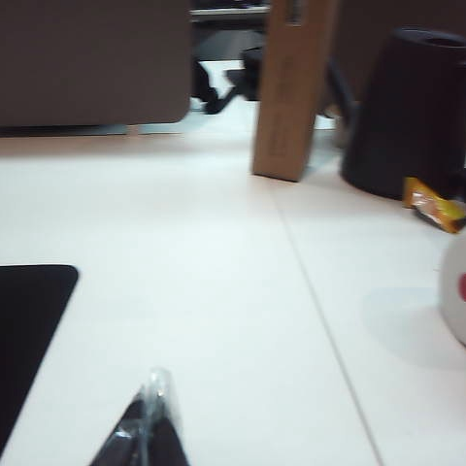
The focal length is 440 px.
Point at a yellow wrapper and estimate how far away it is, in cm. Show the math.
Position in the image: (436, 204)
Edges: (403, 190), (460, 221)
Apparent span = sqrt((460 - 403)**2 + (221 - 190)**2) = 65 px
Physical span ~ 6.7 cm
Depth = focal length * physical span / apparent span = 440 * 6.7 / 65 = 45.4 cm
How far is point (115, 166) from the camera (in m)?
0.623
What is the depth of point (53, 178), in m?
0.592
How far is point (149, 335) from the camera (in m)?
0.325
